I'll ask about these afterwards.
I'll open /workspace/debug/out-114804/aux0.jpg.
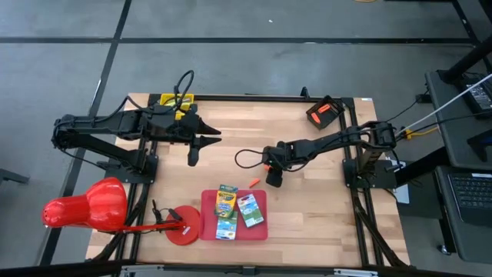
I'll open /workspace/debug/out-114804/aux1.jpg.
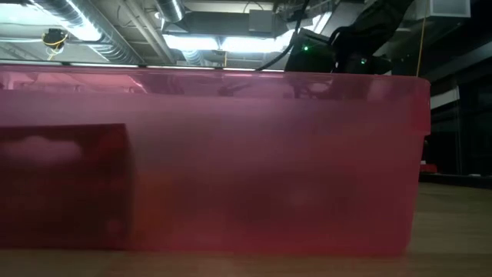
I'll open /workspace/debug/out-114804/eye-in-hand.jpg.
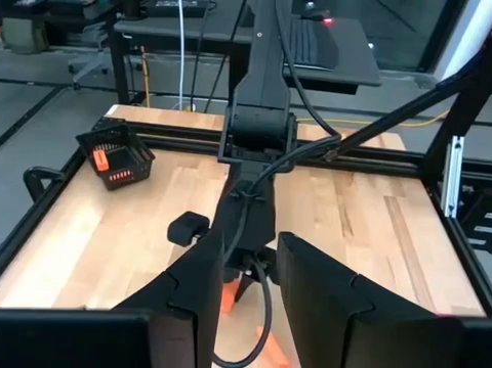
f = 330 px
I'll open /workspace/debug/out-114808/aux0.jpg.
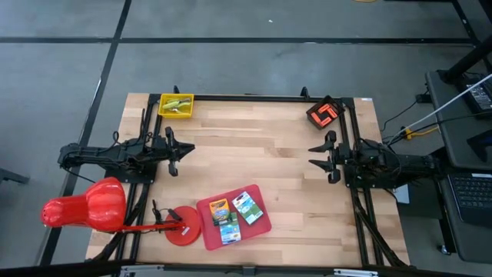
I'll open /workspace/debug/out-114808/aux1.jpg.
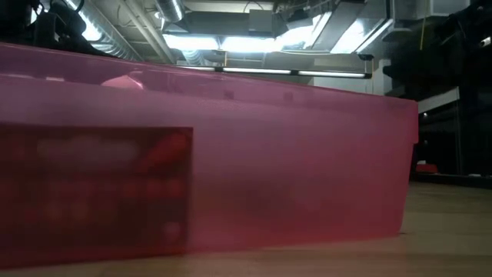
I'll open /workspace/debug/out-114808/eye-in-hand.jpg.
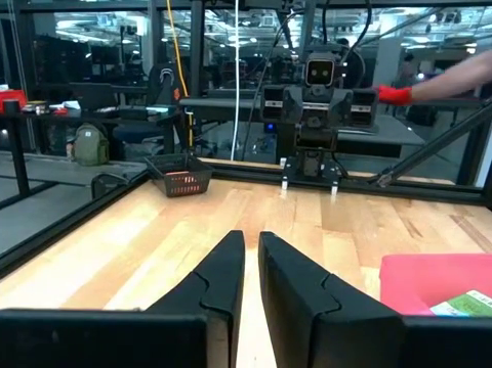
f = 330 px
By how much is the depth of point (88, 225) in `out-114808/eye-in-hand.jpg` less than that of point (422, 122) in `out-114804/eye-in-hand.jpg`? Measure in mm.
2138 mm
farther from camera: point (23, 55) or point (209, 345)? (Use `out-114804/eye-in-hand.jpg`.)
point (23, 55)
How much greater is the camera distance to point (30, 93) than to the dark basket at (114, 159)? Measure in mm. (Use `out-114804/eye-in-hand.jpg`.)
1961 mm
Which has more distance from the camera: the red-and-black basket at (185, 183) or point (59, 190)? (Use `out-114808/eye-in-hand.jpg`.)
point (59, 190)
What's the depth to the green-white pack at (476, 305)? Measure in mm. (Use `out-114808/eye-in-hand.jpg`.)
345 mm
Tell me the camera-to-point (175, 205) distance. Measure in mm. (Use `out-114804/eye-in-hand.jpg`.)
614 mm
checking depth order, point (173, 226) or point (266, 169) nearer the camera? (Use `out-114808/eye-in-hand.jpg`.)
point (173, 226)
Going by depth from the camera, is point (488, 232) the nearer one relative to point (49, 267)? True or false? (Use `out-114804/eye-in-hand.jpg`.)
false
